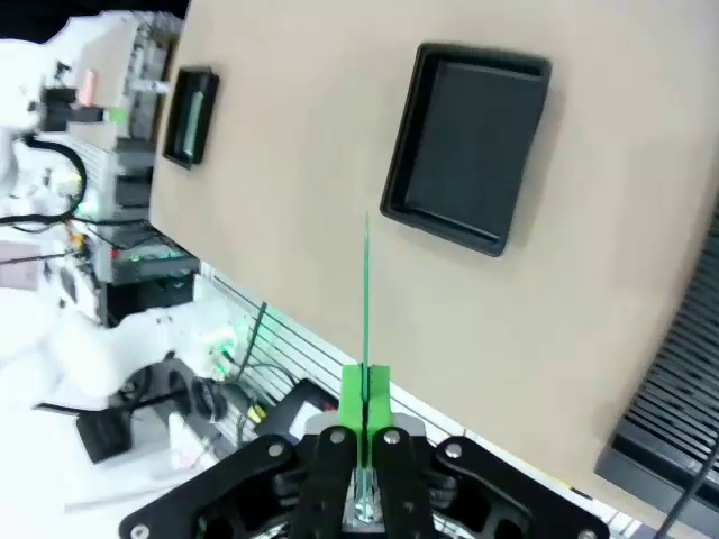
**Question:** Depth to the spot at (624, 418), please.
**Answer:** 0.288m

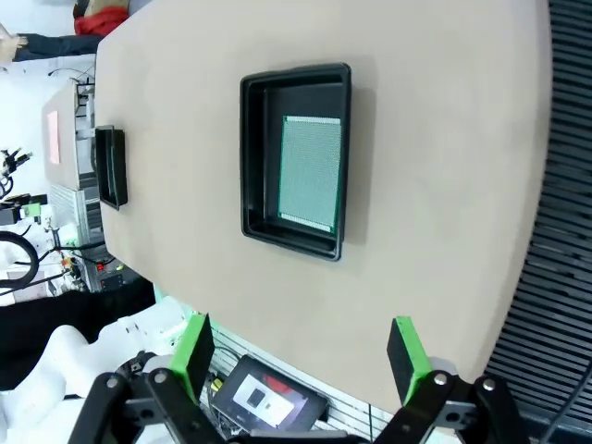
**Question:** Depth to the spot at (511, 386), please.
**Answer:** 0.232m

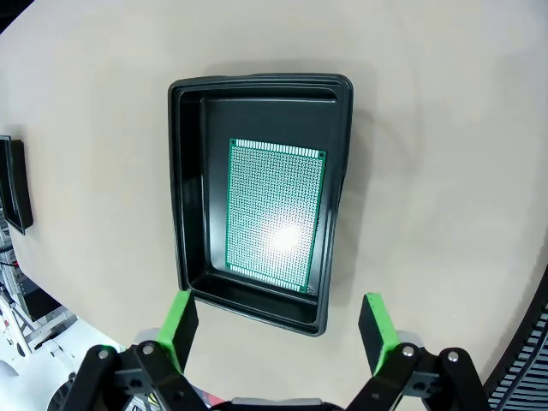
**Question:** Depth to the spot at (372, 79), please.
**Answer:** 0.186m

